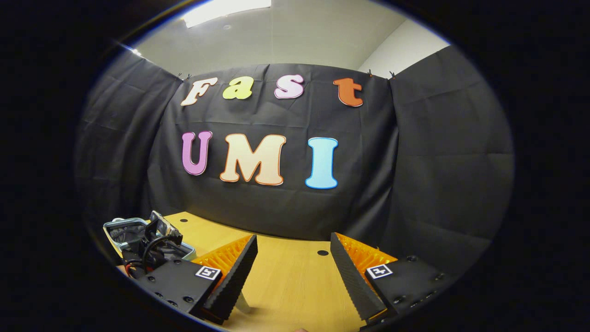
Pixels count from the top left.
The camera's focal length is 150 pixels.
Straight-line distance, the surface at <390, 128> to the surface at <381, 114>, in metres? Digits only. 0.124
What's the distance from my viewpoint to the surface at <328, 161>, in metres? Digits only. 0.798
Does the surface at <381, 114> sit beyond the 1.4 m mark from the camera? no
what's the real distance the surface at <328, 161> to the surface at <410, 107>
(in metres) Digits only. 0.701
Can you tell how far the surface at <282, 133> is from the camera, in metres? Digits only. 0.813
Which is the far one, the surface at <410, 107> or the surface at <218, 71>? surface at <218, 71>
